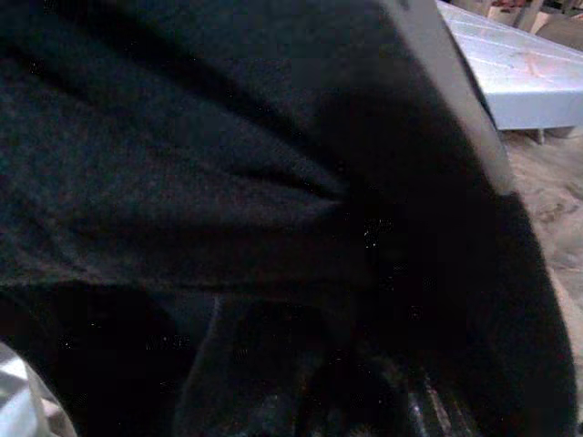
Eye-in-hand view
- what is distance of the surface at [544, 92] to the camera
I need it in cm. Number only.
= 37.6
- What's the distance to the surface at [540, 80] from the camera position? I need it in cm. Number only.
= 39.4
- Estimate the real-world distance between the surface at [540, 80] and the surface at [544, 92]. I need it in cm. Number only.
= 2.7
